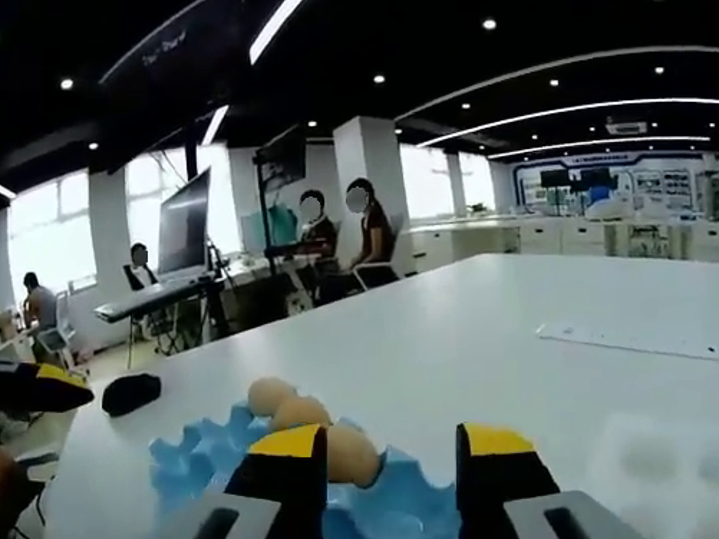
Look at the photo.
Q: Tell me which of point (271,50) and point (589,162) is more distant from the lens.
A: point (589,162)
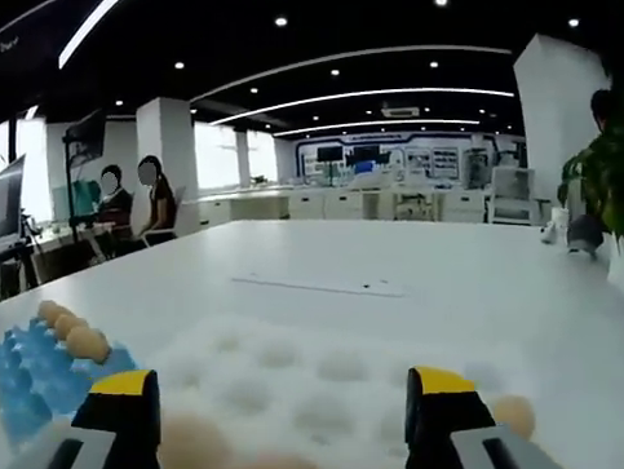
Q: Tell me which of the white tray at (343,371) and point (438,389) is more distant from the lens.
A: white tray at (343,371)
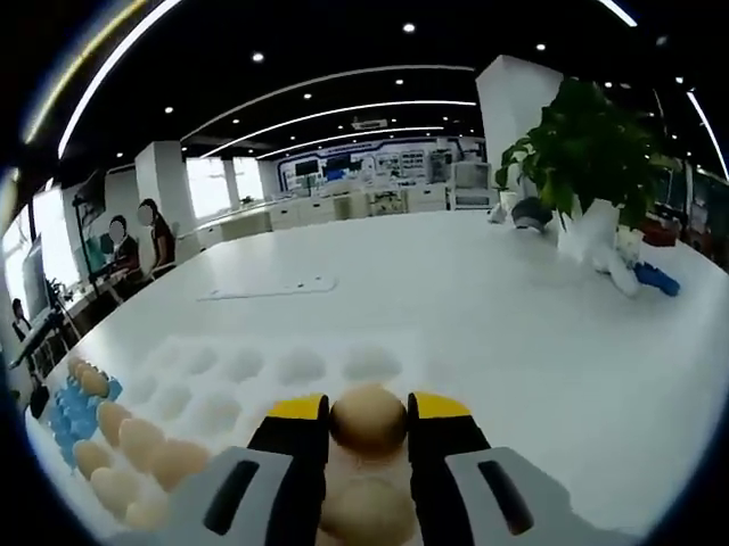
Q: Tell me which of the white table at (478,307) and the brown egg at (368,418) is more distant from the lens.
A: white table
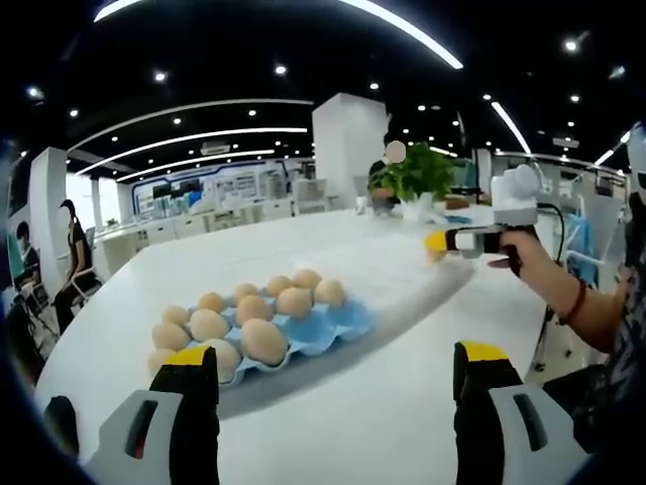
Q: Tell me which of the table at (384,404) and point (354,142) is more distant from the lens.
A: point (354,142)
